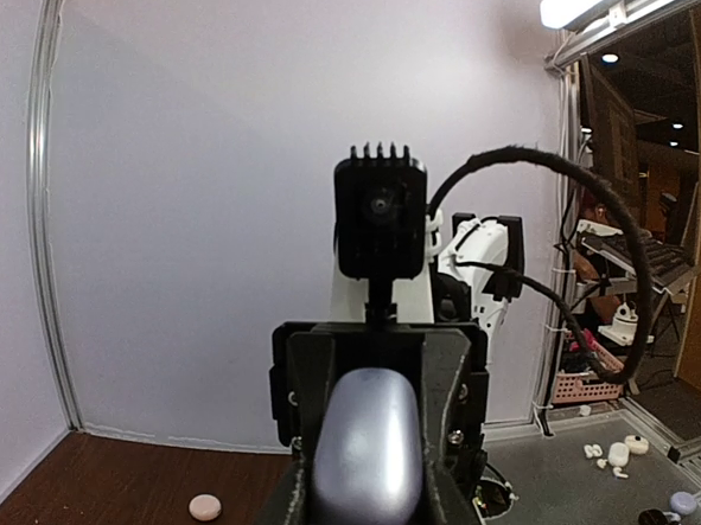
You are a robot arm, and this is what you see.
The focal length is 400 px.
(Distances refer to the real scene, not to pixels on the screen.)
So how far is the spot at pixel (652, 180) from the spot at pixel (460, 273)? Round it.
about 169 inches

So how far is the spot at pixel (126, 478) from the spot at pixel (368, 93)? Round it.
about 31 inches

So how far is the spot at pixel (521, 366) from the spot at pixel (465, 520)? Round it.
about 29 inches

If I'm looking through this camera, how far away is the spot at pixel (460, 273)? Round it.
about 15 inches

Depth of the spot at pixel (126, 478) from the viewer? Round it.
about 22 inches

